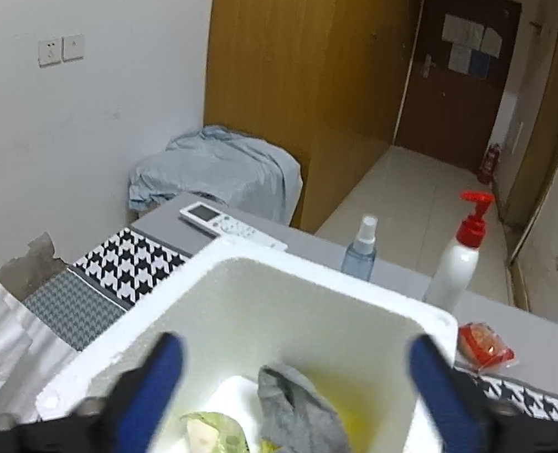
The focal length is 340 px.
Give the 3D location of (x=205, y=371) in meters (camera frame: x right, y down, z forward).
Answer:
(-0.060, 0.116, 0.252)

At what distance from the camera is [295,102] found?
4.496 feet

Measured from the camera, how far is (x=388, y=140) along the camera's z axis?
3346 millimetres

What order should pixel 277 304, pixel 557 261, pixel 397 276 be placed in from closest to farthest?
pixel 277 304 → pixel 397 276 → pixel 557 261

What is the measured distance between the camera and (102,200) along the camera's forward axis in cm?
122.2

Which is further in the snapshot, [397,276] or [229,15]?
[229,15]

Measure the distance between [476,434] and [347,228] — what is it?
2031 millimetres

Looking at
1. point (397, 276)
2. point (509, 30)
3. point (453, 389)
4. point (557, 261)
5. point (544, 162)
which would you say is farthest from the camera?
point (509, 30)

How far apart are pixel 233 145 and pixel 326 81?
49.4 cm

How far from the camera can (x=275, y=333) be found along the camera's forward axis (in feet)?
0.800

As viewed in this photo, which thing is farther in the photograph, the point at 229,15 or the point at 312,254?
the point at 229,15

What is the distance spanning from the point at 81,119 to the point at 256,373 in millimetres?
1108

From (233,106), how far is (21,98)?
963mm

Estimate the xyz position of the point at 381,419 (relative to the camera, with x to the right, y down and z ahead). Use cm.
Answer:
(7.2, 13.7, 20.5)

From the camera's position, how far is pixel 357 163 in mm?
2363

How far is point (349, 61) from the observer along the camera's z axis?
1.488 metres

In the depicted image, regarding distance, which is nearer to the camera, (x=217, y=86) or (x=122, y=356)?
(x=122, y=356)

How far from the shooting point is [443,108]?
3226mm

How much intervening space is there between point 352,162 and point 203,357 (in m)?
2.150

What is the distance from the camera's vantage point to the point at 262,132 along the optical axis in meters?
1.512

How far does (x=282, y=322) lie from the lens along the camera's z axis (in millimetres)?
235

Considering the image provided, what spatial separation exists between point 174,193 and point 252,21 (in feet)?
2.675

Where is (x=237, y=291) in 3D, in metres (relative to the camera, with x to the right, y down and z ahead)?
(-0.030, 0.046, 0.236)
